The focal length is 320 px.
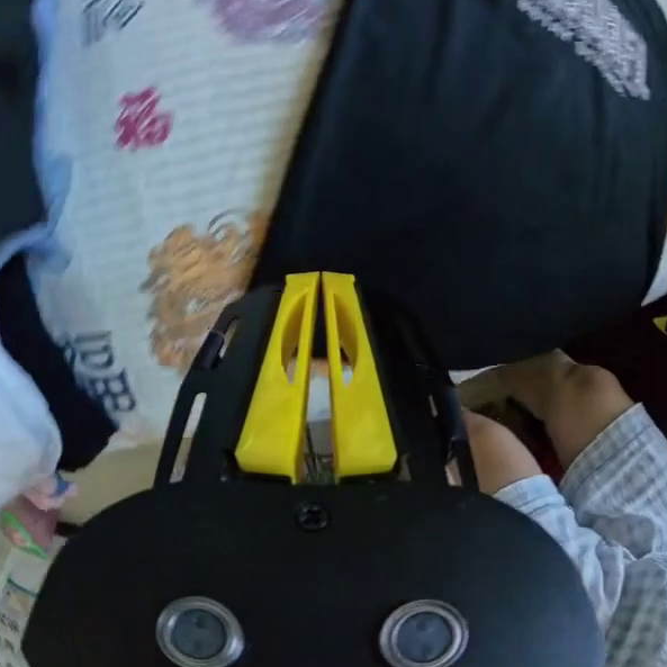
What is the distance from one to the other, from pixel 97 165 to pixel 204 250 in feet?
0.331

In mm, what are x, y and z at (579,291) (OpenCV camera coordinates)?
(273, -32, 287)

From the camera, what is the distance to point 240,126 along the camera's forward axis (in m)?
0.170

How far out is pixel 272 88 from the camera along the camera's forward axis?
0.161 metres

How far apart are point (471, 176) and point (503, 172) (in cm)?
3.3

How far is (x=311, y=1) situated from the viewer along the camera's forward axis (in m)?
0.133

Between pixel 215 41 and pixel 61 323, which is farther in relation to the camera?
pixel 61 323

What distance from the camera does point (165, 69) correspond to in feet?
0.451

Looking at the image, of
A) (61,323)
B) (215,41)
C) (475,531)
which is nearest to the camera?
(475,531)

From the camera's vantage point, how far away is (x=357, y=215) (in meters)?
0.210

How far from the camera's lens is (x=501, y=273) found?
254 mm

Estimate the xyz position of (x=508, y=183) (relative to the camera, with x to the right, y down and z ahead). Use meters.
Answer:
(0.148, -0.117, 0.217)

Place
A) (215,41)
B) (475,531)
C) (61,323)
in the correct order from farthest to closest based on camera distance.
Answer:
(61,323)
(215,41)
(475,531)

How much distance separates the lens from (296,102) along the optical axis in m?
0.169

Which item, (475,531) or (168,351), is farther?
(168,351)

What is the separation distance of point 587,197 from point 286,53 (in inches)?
12.19

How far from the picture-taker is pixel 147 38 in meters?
0.123

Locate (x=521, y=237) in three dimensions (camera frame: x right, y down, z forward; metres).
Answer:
(0.168, -0.077, 0.242)

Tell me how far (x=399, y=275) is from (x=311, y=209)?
8.5 cm

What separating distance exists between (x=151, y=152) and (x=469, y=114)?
9.25 inches

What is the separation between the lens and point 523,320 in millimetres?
283

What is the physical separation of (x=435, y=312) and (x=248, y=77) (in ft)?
0.752

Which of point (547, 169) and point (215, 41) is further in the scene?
point (547, 169)
